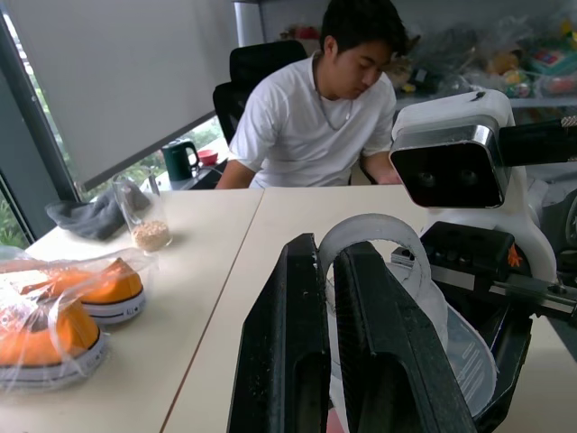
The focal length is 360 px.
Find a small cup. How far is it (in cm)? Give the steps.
Position in the image: (137, 193)
Edge pixels: (124, 215), (162, 204)
Size in pixels = √((162 − 124)² + (215 − 204)²) = 40 px
True size ≈ 6.0 cm
Distance from the camera = focal length × true size ÷ size in pixels = 360 × 6.0 ÷ 40 = 54.0 cm
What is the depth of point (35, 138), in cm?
92.3
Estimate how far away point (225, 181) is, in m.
1.002
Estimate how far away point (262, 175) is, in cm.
108.9
